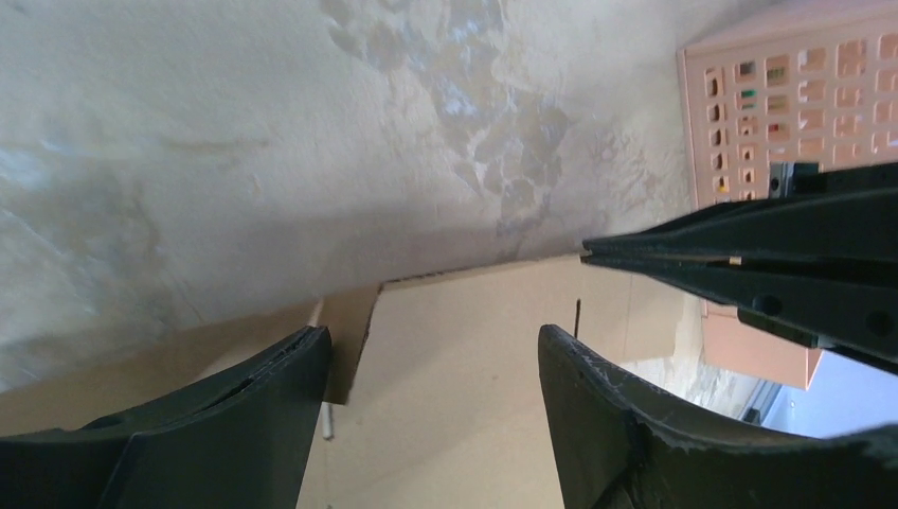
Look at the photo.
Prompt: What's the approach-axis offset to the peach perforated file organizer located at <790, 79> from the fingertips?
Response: Measured along the approach axis, the fingertips are short of the peach perforated file organizer located at <790, 79> by 23.4 centimeters.

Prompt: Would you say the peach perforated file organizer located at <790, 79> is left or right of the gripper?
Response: Compared with the jaws, the peach perforated file organizer located at <790, 79> is off to the right.

